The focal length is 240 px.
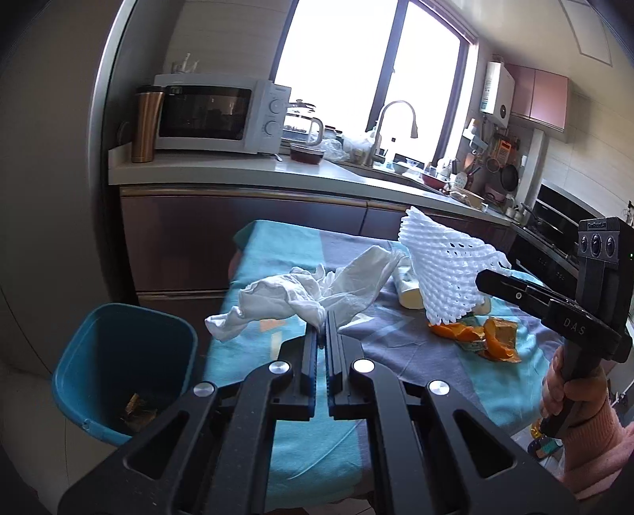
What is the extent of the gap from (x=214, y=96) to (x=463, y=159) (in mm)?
1745

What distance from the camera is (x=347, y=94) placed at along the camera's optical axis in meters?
1.173

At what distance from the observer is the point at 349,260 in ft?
1.434

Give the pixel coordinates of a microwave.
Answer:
(218, 115)

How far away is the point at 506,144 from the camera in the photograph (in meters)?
1.545

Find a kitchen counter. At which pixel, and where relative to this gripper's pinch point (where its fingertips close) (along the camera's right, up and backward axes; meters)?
[238, 168], offset (-0.195, 0.248, -0.413)

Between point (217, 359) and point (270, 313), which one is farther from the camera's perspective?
point (217, 359)

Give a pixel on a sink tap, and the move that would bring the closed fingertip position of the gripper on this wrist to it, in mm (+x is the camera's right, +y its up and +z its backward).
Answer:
(414, 129), offset (457, 645, -865)

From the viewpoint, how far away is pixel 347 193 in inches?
27.88

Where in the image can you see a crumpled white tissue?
[301, 295]

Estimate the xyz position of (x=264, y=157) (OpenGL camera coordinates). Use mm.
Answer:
(-185, 337, -763)

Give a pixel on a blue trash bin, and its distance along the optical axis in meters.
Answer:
(123, 369), 0.281 meters

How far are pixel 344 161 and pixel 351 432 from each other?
1140 millimetres

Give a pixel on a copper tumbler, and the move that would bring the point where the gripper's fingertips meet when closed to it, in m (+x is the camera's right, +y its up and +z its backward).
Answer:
(145, 127), offset (-0.428, 0.354, -0.294)

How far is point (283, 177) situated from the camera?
60.3 centimetres

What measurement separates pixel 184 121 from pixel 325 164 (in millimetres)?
537

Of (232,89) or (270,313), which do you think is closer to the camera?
(270,313)

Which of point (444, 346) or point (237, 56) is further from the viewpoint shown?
point (237, 56)

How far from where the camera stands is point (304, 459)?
0.462ft

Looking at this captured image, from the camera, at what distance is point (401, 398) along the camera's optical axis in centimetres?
6.5

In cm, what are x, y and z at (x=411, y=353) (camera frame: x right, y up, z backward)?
(11.4, -11.9, -27.0)

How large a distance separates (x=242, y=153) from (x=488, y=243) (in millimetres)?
1510

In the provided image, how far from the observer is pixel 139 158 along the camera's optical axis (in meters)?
0.457
